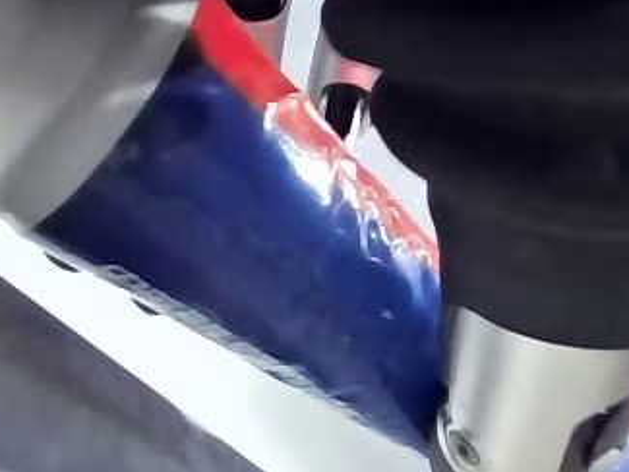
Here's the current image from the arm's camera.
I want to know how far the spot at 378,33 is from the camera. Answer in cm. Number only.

6.5

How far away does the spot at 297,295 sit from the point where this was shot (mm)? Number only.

96

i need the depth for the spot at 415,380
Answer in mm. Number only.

115

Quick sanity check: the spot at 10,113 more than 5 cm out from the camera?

Yes

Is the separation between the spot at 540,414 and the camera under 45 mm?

No

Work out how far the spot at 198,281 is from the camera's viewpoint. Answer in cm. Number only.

8.9

